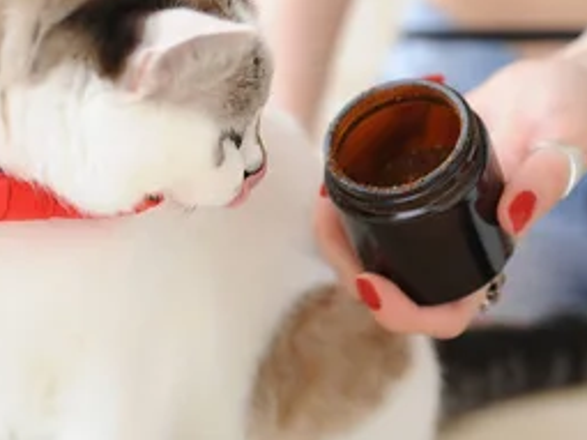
The brown glass jar @ x=417, y=190 is roughly 0.063 meters across.
The picture puts the brown glass jar @ x=417, y=190 at a depth of 0.816 meters.
